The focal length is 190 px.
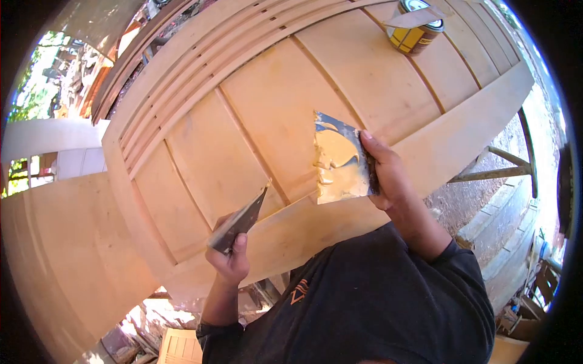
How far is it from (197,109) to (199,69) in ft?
0.393

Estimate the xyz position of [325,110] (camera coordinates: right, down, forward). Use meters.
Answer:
(0.080, -0.162, 0.356)

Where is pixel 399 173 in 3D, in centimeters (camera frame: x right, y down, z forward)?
(14.4, -2.0, 20.7)

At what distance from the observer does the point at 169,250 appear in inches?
19.15

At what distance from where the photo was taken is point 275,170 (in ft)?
1.298

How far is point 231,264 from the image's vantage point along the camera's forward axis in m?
0.252

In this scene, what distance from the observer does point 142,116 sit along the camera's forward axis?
0.432 m

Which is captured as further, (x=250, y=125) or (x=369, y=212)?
(x=250, y=125)

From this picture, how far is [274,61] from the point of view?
1.155ft

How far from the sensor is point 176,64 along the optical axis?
0.379 meters

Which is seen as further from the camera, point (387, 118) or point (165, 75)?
point (165, 75)

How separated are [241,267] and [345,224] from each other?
21.8cm

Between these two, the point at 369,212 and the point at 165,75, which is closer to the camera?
the point at 369,212

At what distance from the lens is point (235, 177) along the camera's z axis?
0.412 metres

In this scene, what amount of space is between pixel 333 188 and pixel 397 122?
254 mm

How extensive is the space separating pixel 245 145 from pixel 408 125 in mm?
358

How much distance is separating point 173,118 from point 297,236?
0.442 meters

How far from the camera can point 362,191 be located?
22.5 centimetres

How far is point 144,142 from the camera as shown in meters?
0.440

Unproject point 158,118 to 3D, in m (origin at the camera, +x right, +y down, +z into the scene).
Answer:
(-0.373, -0.206, 0.424)

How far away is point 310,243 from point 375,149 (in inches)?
9.54
